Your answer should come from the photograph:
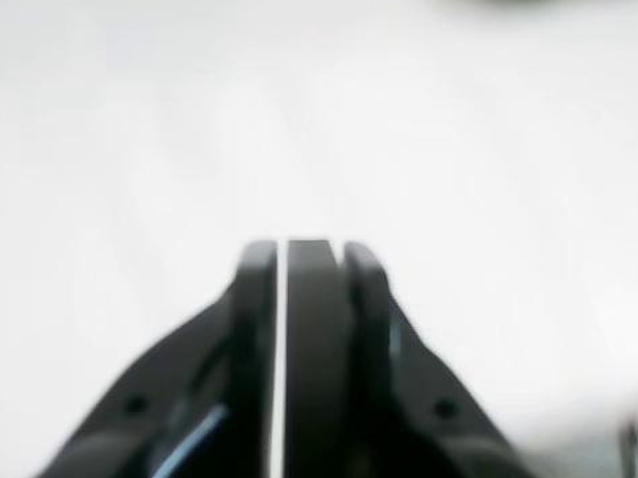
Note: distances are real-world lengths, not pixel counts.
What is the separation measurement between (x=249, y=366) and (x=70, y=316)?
10.6 cm

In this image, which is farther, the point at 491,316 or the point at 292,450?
the point at 491,316

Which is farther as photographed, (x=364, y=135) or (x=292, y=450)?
(x=364, y=135)

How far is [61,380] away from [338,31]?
12.8cm

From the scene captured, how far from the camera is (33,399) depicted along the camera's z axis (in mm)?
174

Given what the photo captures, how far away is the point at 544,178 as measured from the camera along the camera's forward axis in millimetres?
214

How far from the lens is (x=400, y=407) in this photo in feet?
0.28

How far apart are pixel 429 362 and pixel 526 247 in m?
0.12

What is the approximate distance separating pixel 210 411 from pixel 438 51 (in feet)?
0.55

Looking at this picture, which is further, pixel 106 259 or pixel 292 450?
pixel 106 259

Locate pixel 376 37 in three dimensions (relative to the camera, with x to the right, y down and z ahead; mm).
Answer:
(17, -58, 228)

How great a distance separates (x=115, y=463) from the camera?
73mm

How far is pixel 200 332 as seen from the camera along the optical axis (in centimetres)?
9.7

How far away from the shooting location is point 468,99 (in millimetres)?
222

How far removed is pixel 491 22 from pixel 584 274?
0.08 m

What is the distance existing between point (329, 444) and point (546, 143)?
0.15 m

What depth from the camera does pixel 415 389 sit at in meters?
0.09

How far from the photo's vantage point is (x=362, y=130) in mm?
215

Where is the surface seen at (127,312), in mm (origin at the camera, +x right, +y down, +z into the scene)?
(-49, 19, 184)

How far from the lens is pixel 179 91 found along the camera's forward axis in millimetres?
215

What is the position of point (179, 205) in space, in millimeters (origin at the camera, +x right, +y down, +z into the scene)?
(-37, -8, 198)
